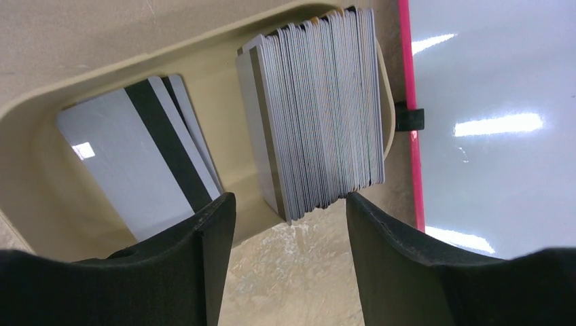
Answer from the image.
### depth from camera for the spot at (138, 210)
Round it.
About 17 cm.

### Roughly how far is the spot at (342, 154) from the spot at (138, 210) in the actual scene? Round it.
Straight line: 12 cm.

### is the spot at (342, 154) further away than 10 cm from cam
yes

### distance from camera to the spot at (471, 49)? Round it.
Close to 17 cm.

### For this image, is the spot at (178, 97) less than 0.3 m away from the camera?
yes

